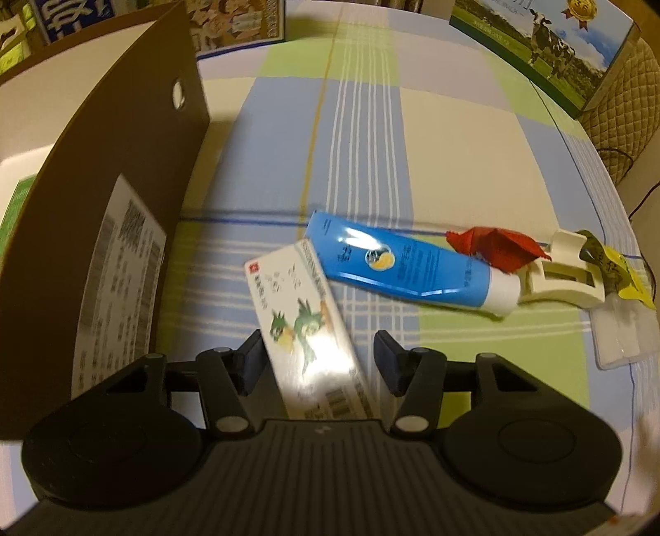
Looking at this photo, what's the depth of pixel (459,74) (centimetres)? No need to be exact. around 29cm
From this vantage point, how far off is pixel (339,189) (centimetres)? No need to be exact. around 20cm
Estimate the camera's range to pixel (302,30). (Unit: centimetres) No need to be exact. around 31cm
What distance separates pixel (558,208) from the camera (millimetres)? around 217mm
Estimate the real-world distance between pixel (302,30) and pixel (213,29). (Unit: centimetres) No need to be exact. around 12cm
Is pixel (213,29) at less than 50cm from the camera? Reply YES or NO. YES
